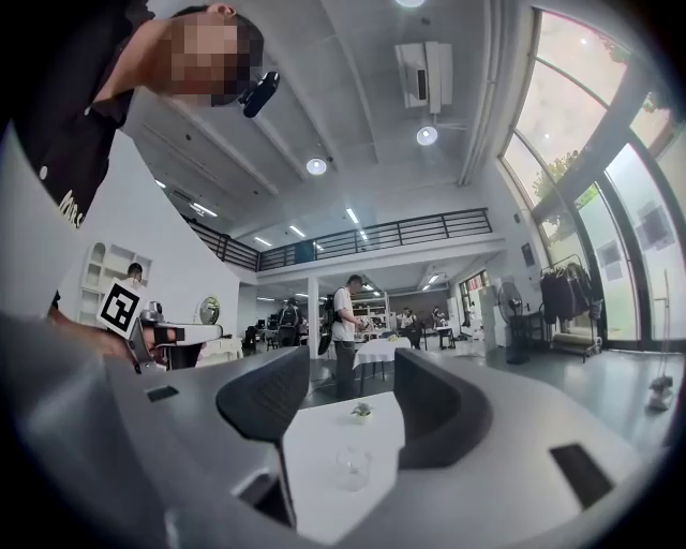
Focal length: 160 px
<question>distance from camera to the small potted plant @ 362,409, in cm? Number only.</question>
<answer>49.1</answer>
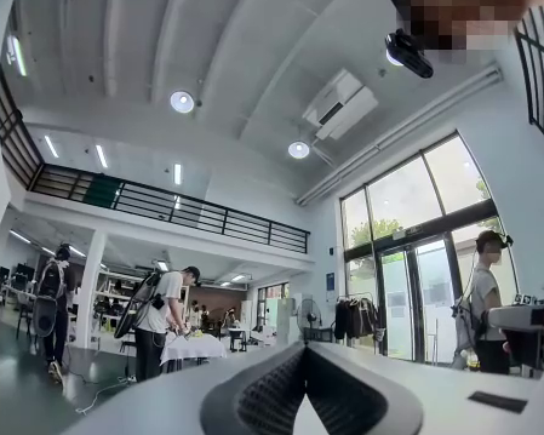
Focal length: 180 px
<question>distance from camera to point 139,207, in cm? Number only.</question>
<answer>388.4</answer>
